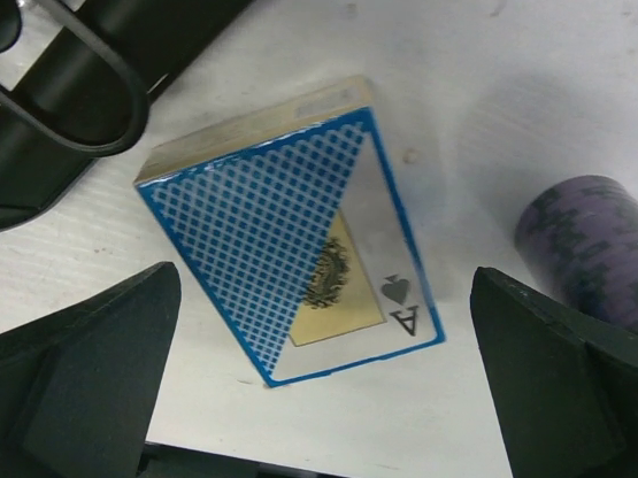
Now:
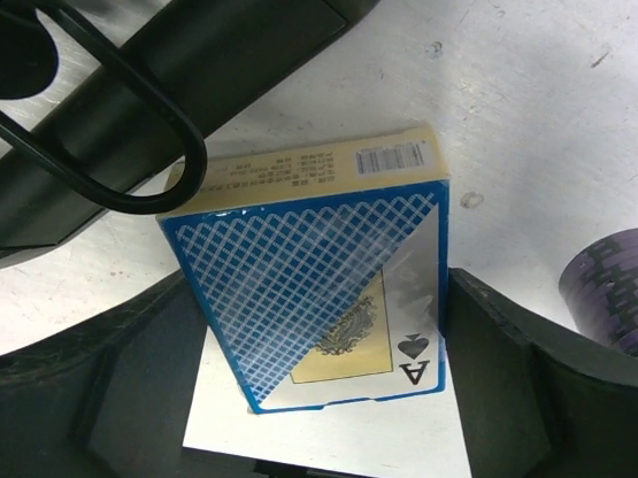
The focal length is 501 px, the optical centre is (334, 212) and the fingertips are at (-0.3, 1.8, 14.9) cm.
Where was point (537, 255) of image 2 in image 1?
[487, 211]
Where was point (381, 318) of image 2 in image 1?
[355, 261]
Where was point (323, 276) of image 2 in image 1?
[288, 222]
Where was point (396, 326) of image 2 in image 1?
[372, 269]
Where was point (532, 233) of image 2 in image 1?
[477, 188]
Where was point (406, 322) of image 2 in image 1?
[380, 262]
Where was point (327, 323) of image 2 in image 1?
[306, 272]
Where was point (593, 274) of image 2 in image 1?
[538, 221]
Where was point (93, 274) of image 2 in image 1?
[79, 251]
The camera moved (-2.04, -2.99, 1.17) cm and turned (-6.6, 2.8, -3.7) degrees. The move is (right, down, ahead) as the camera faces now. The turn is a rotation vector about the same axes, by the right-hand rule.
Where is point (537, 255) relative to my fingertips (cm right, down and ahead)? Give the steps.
Same point in image 1: (487, 211)
Lens distortion: small
Without the rotation = (487, 211) rotated by (6.6, -2.8, 3.7) degrees = (463, 163)
Disparity in y = 163 - 255 = -92 px
Pixels from centre = 163 - 212 = -49 px
Depth = (focal length * move down - pixels from centre * move ahead) / disparity = (501 * (-2.99) - (-49) * 1.17) / (-92) = (-1497.99 - (-57.33)) / (-92) = -1440.66 / (-92) = 15.7 cm
Right of the camera = (x - centre x) * depth / focal length = (537 - 334) * 15.7 / 501 = 6.4 cm
Down from the camera = (y - centre y) * depth / focal length = (255 - 212) * 15.7 / 501 = 1.3 cm
From the fingertips = (right, down, depth) - fingertips = (6.4, 1.3, 15.7) - (-0.3, 1.8, 14.9) = (6.7, -0.5, 0.8) cm
Between the fingers? no
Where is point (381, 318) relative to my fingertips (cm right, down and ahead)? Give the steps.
Same point in image 1: (355, 261)
Lens distortion: small
Without the rotation = (355, 261) rotated by (6.6, -2.8, 3.7) degrees = (329, 204)
Disparity in y = 204 - 318 = -114 px
Pixels from centre = 204 - 212 = -8 px
Depth = (focal length * move down - pixels from centre * move ahead) / disparity = (501 * (-2.99) - (-8) * 1.17) / (-114) = (-1497.99 - (-9.36)) / (-114) = -1488.63 / (-114) = 13.1 cm
Right of the camera = (x - centre x) * depth / focal length = (381 - 334) * 13.1 / 501 = 1.2 cm
Down from the camera = (y - centre y) * depth / focal length = (318 - 212) * 13.1 / 501 = 2.8 cm
From the fingertips = (right, down, depth) - fingertips = (1.2, 2.8, 13.1) - (-0.3, 1.8, 14.9) = (1.5, 1.0, -1.8) cm
Between the fingers? yes
